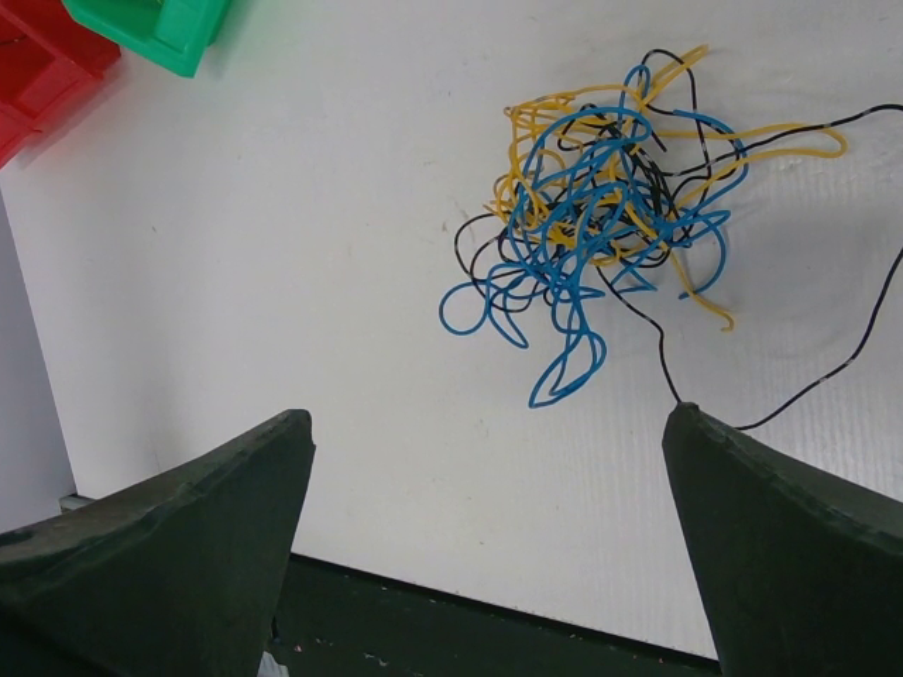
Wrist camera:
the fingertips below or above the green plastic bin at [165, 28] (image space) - below
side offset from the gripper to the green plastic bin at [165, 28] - 20.1cm left
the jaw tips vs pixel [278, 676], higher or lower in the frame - higher
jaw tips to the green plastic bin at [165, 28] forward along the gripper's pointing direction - 30.5cm
